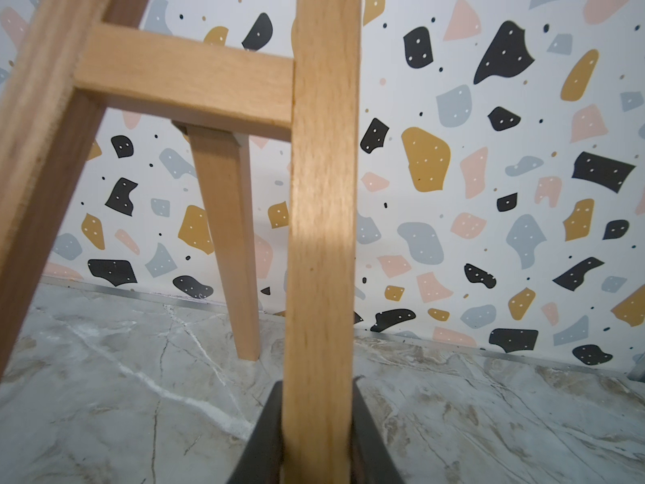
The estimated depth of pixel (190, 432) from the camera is 19.8 centimeters.
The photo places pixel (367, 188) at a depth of 27.5 centimeters.
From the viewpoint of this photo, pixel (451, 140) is 25.3 centimeters away.
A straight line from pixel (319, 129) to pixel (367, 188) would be 20.7 centimeters long.
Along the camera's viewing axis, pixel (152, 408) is 20.8 centimeters out.
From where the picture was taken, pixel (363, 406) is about 8.0 centimeters away.
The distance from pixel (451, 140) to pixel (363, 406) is 24.2 centimeters.
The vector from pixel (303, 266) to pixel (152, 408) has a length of 21.8 centimeters.
